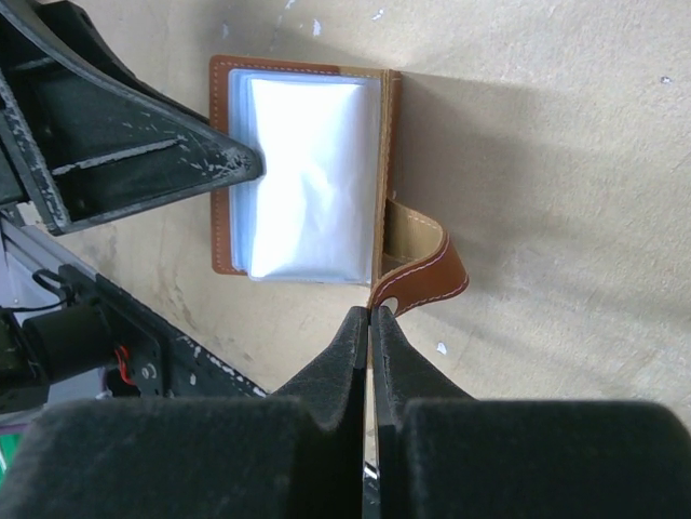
less depth (the spot at pixel x=640, y=156 vs the spot at pixel x=506, y=225)	The spot at pixel x=640, y=156
the spot at pixel x=131, y=362 ↔ the spot at pixel x=571, y=92 distance	0.423 m
distance from the spot at pixel x=640, y=156 to the spot at pixel x=506, y=225	0.053 m
distance camera to the spot at pixel x=240, y=177	0.206 m
camera-to-spot at pixel x=131, y=362 distance	0.441 m
the spot at pixel x=146, y=410 z distance from camera	0.034 m
straight-line distance the spot at pixel x=146, y=410 to the spot at pixel x=240, y=177	0.180 m
